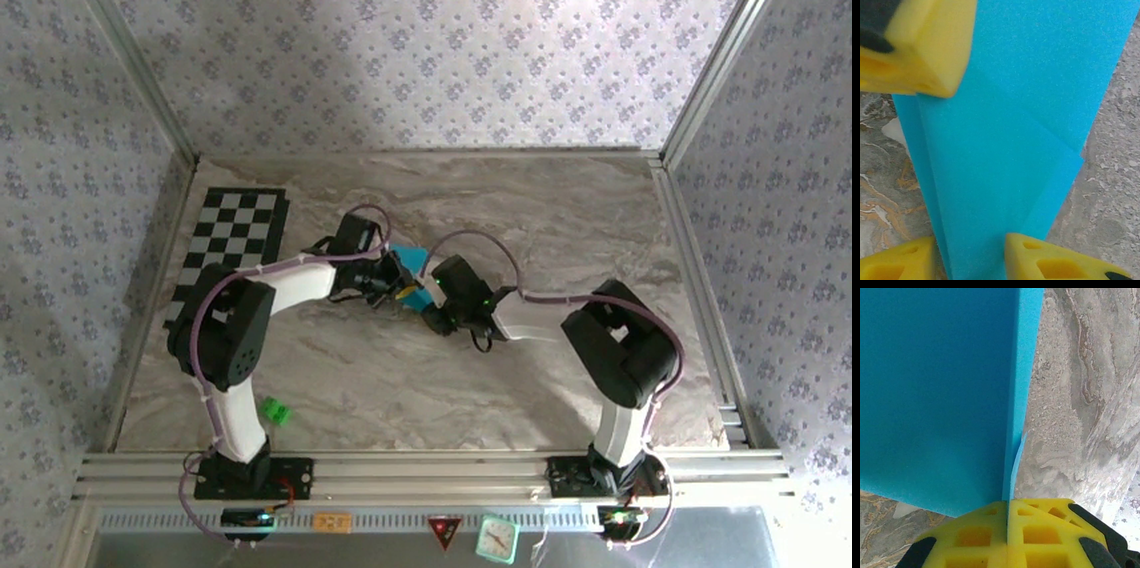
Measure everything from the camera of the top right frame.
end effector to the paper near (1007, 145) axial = 0.022m
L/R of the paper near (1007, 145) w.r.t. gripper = right
